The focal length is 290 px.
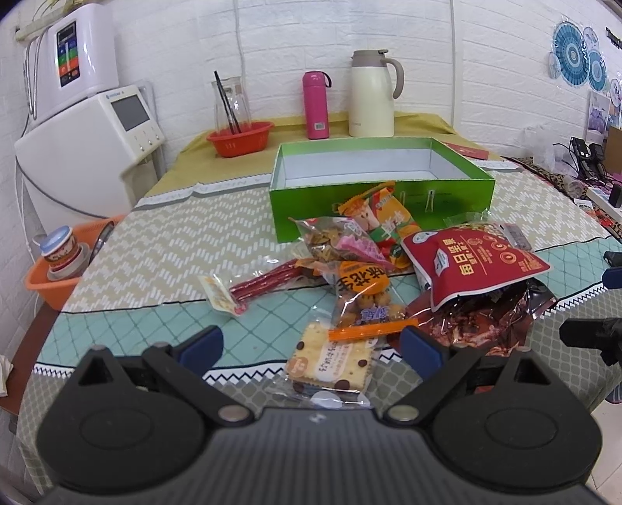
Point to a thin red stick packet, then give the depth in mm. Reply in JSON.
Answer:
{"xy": [249, 289], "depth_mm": 274}

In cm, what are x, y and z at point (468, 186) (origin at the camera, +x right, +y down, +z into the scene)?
(17.8, -8.7, 31.0)

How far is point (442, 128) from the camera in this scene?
2.668 ft

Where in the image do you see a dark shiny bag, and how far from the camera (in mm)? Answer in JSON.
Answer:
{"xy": [486, 319], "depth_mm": 196}

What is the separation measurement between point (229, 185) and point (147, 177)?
41.9 centimetres

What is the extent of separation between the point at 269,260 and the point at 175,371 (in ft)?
0.827

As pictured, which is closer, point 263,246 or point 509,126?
point 263,246

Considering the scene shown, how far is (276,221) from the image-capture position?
332 millimetres

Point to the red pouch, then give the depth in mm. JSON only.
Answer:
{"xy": [482, 268], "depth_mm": 204}

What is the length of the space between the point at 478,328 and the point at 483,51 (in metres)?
1.013

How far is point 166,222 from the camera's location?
1.390ft

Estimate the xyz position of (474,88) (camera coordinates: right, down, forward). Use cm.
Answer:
(53.2, -59.0, 77.1)

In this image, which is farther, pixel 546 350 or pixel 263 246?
pixel 263 246

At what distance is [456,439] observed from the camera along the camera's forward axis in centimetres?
4.6

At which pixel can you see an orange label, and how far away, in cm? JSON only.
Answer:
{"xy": [363, 278], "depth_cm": 22.3}

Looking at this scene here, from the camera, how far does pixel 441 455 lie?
44mm

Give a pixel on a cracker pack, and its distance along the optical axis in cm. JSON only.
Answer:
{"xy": [331, 363], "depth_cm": 19.6}

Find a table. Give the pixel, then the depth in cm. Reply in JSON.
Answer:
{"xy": [156, 249], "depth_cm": 36.1}

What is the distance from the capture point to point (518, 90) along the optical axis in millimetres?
767

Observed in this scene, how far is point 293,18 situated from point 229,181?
54.8 cm

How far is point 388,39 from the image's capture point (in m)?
0.674

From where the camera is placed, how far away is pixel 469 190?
313 mm

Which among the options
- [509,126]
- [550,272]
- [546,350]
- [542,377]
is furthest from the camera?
[509,126]
